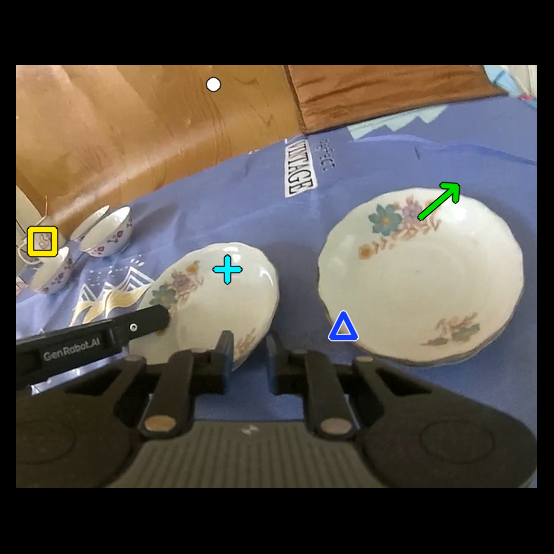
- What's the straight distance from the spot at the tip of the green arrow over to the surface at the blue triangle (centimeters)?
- 16.2 centimetres
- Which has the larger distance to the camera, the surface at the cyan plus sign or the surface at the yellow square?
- the surface at the yellow square
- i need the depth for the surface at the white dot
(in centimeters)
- 43.7 centimetres
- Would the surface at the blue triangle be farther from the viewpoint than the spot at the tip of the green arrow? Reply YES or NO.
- NO
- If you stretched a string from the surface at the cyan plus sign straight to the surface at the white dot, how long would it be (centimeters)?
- 41.9 centimetres
